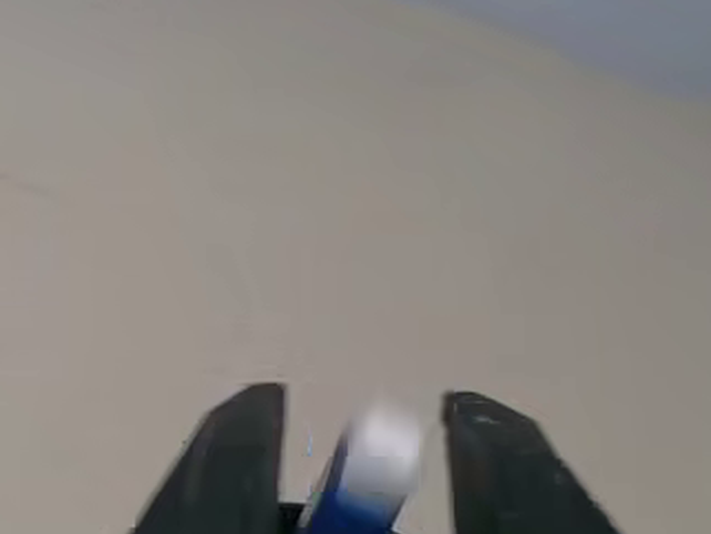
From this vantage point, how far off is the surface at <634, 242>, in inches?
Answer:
24.0
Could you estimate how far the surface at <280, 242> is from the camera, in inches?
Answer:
19.0
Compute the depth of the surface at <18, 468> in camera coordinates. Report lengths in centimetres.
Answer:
30.1
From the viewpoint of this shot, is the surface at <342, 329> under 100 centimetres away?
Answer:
Yes
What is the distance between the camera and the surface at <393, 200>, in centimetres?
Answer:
56.2
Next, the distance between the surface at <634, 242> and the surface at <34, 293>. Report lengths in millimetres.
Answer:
402
